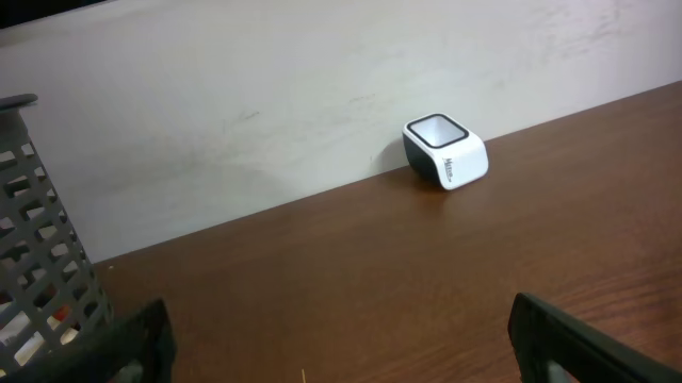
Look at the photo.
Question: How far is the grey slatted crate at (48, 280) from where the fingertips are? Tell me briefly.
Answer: Looks like 33.6cm.

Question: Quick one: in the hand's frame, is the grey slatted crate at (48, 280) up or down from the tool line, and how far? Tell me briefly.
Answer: You'd move 13.2cm down.

